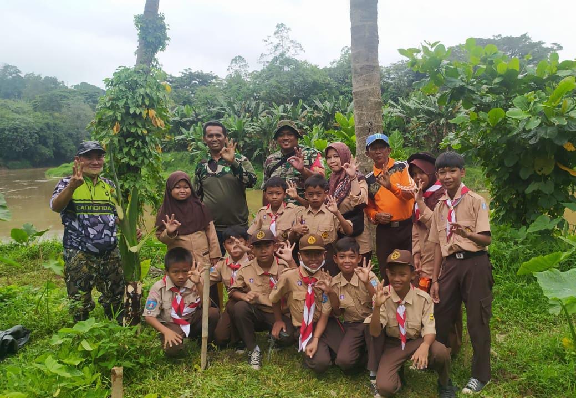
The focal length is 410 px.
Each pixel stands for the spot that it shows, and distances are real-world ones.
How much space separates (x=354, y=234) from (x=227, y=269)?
106 centimetres

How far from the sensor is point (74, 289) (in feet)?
10.3

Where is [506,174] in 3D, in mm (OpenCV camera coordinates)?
(2305, -263, 4309)

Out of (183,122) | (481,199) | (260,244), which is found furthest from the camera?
(183,122)

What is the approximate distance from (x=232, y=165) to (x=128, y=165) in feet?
8.01

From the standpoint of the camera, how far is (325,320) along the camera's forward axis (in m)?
2.87

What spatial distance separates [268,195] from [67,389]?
76.7 inches

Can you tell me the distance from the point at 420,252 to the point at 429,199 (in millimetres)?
405

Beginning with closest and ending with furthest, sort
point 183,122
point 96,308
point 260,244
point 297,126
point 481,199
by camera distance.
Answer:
point 481,199 < point 260,244 < point 96,308 < point 297,126 < point 183,122

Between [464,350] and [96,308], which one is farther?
[96,308]

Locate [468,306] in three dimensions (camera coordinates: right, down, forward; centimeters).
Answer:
(111, 67, 252)

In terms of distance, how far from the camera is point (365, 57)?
448 centimetres

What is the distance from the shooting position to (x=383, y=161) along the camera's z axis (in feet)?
10.7

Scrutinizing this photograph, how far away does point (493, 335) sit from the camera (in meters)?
3.28

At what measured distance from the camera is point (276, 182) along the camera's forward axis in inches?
136

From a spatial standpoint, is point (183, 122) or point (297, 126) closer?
point (297, 126)

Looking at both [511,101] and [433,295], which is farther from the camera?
[511,101]

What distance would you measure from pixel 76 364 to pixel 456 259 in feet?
7.82

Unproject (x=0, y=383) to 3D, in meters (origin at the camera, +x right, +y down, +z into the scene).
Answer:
(-1.71, 1.10, 2.42)

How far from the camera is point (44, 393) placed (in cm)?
229

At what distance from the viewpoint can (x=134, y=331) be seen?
281 cm

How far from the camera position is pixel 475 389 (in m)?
2.49

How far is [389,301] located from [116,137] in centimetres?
406
